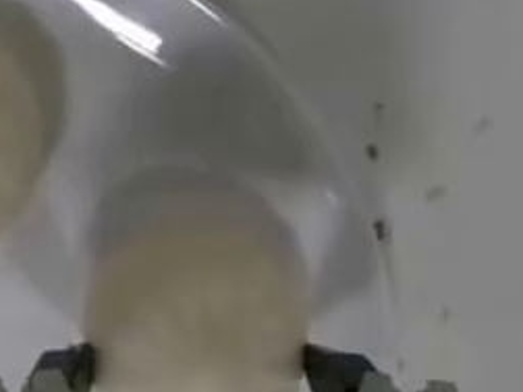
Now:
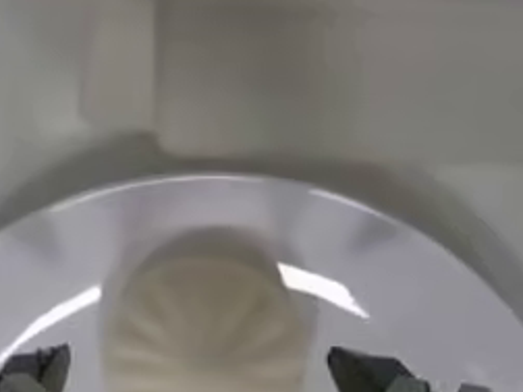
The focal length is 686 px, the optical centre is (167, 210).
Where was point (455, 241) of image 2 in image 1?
[235, 18]
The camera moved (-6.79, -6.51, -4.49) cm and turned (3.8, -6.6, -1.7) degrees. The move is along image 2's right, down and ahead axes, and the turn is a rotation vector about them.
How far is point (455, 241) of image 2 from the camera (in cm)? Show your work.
In image 1: (235, 18)
Lens distortion: small
Without the rotation = (235, 18) rotated by (-3.8, 6.6, 1.7) degrees = (319, 66)
Shift in y = 66 - 241 = -175 px
Pixels from centre = 66 - 210 = -144 px
Depth = (focal length · move down - pixels from centre · move ahead) / shift = (686 · (-6.51) - (-144) · (-4.49)) / (-175) = (-4465.86 - 646.56) / (-175) = -5112.42 / (-175) = 29.2 cm
